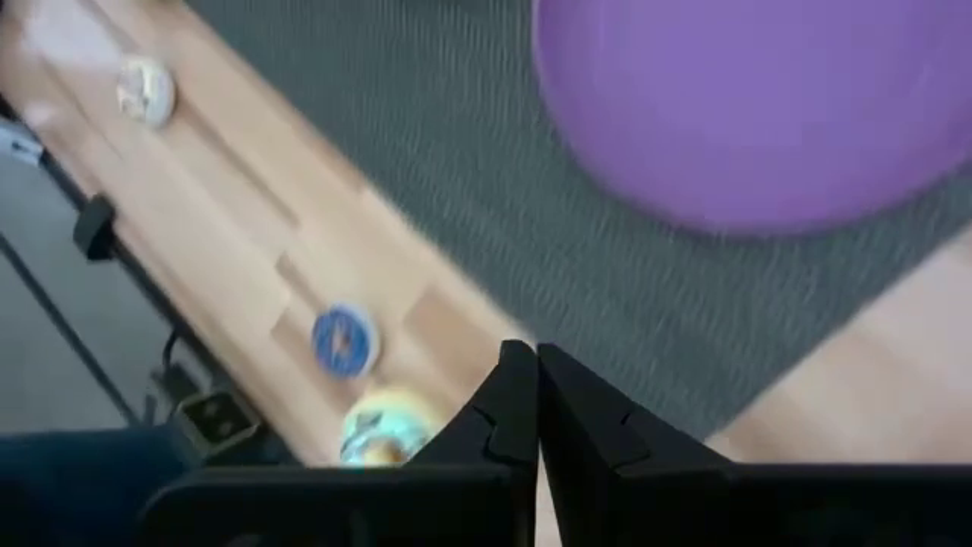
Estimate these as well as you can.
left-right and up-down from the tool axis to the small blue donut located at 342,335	10.5 centimetres to the left / 8.8 centimetres down.
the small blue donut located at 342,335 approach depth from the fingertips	18.3 centimetres.
